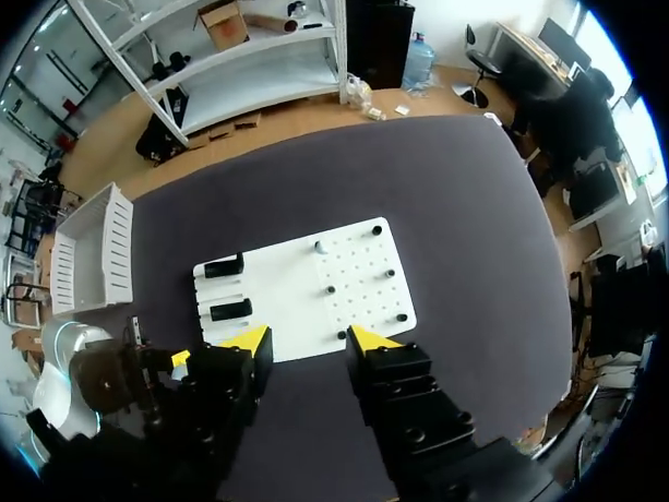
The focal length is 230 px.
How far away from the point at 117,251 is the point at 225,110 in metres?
1.281

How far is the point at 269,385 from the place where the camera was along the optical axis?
27.4 centimetres

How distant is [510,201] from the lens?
1.090ft

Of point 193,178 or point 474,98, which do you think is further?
point 474,98

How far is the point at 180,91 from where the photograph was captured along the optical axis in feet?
3.888

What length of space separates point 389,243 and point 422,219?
0.069m

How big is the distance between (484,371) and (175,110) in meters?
2.022

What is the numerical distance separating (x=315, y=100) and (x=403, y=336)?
1.563m

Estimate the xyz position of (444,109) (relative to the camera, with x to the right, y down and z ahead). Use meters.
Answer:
(0.815, -0.999, 1.293)

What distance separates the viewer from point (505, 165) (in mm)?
352

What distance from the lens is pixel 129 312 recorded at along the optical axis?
0.296 metres

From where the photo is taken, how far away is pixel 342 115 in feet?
4.253

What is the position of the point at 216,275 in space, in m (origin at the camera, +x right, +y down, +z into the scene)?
(-0.160, 0.035, 0.286)

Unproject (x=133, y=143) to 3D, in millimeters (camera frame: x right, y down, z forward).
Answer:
(-1839, -1002, 1349)

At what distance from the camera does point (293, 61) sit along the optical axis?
4.105 feet

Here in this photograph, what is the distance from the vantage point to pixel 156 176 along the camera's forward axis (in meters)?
1.234

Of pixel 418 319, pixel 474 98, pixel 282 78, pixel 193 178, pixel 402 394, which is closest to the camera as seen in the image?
pixel 402 394

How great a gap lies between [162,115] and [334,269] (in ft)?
4.856

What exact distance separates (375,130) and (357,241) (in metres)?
0.213

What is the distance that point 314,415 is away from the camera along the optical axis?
262 millimetres

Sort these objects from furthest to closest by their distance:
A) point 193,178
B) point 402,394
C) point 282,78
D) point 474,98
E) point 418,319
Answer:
point 474,98 > point 282,78 > point 193,178 > point 418,319 > point 402,394

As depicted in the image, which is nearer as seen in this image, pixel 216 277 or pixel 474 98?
pixel 216 277
